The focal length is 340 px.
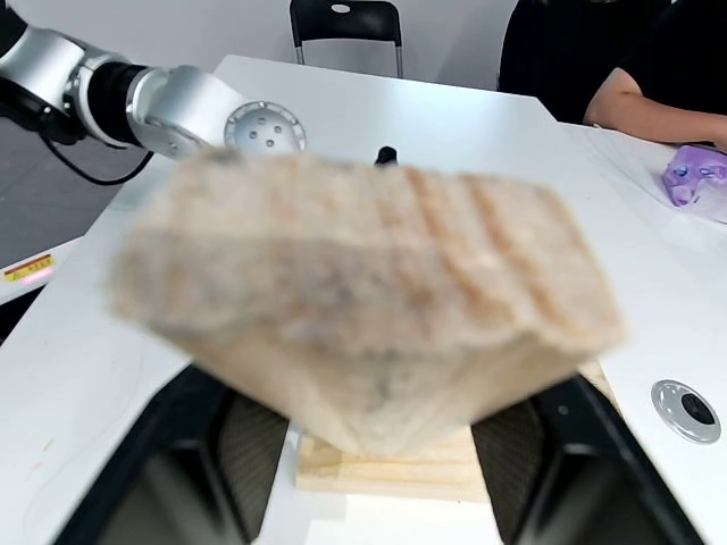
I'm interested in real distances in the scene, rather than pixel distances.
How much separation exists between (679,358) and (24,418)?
52.9cm

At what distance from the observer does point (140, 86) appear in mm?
246

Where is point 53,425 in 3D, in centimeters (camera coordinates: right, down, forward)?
(-20.7, 9.0, 22.5)

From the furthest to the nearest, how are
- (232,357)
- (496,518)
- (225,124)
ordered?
(225,124) → (496,518) → (232,357)

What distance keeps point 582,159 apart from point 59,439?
73.4 centimetres

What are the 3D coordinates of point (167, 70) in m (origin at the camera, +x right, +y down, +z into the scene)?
(-0.148, -0.160, 0.253)

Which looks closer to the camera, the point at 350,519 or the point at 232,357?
the point at 232,357

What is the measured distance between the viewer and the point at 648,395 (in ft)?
0.951

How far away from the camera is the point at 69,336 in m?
0.268

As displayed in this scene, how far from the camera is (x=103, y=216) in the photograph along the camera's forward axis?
36.0 centimetres

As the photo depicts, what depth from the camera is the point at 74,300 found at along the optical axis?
29.1 cm

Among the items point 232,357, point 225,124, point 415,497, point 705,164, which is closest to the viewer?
point 232,357

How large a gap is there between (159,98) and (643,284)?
49.6 centimetres

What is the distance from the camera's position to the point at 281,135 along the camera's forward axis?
26.2cm

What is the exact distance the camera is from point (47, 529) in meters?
0.188

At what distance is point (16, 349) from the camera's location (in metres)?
0.256

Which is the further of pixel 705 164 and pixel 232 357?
pixel 705 164

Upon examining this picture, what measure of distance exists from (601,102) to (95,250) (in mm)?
945

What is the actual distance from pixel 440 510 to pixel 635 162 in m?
0.677

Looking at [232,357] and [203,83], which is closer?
[232,357]

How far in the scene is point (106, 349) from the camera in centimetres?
26.5

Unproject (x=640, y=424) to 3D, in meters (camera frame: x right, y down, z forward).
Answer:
(0.215, 0.107, 0.272)

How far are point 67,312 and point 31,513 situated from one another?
0.151 metres
